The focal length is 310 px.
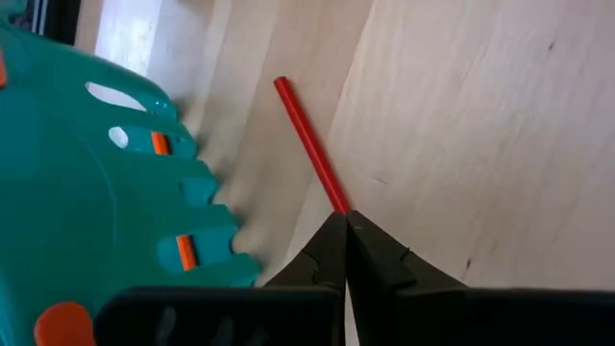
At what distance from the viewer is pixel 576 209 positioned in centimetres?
10.2

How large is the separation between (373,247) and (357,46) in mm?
95

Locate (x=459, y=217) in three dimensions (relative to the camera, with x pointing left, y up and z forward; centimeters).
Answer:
(-5.7, -1.6, 11.8)

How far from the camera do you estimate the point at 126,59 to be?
0.213 metres

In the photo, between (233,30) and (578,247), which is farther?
(233,30)

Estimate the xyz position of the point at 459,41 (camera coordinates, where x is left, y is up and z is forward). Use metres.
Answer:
(-0.057, 0.051, 0.118)

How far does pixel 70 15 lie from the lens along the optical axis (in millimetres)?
239

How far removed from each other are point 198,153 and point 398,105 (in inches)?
4.56

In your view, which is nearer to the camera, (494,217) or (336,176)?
(494,217)

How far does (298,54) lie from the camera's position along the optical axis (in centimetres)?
15.1

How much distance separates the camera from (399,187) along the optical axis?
0.423 ft

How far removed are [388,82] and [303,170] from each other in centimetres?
5.5

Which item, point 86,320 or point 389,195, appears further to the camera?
point 389,195

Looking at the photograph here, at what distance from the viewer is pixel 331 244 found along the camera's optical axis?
0.263ft

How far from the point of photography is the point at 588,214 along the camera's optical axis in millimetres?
101

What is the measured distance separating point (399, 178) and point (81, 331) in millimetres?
122

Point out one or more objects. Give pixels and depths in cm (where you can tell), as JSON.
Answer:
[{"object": "red pencil", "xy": [307, 144], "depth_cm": 14.4}, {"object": "teal basket", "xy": [87, 193]}]

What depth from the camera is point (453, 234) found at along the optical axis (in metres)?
0.119
